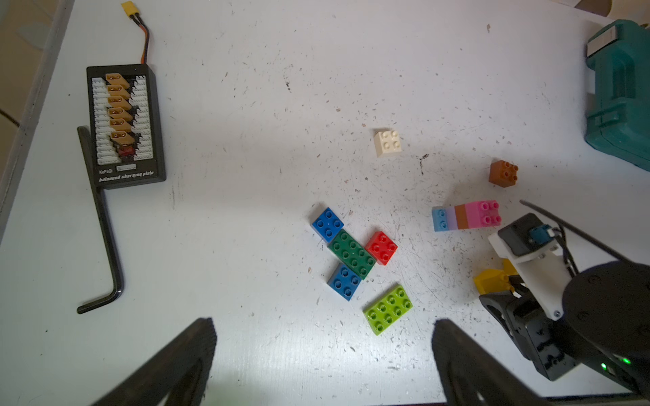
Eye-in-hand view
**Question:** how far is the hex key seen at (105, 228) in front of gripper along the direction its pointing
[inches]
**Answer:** 6.3

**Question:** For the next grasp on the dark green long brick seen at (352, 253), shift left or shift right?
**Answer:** right

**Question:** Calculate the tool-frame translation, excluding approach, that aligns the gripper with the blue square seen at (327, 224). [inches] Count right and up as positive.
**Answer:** [0.2, -2.7]

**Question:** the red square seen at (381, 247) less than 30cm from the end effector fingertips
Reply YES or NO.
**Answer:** YES.

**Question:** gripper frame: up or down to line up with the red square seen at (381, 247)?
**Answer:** down

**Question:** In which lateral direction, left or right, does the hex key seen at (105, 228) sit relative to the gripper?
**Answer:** left

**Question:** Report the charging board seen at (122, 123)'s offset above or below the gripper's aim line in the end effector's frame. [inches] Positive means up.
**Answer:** 1.8

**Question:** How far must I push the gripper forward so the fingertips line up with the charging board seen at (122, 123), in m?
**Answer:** 0.218

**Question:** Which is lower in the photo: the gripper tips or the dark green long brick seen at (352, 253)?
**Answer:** The gripper tips.

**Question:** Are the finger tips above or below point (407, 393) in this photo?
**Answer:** Above.

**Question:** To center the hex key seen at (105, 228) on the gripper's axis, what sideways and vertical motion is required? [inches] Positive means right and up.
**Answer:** [-10.0, -2.2]

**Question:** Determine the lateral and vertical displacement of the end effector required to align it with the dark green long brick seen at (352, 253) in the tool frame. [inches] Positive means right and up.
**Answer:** [1.5, -4.2]

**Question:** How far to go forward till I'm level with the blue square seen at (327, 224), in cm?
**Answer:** 19.1

